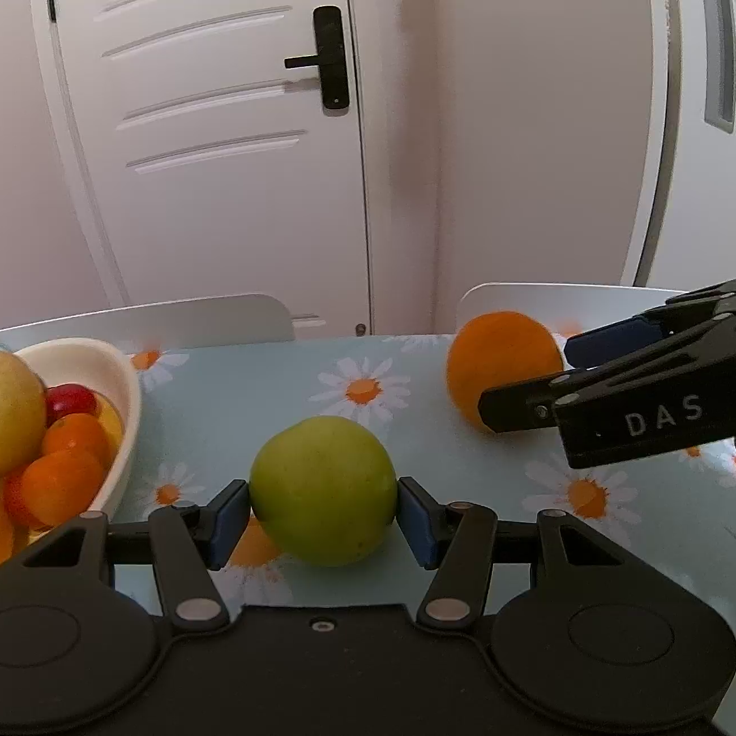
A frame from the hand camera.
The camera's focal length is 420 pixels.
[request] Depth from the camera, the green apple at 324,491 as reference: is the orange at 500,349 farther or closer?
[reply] farther
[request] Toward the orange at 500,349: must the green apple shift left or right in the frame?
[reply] right
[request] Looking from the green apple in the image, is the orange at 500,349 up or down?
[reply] up
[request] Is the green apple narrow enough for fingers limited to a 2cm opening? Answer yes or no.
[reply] no
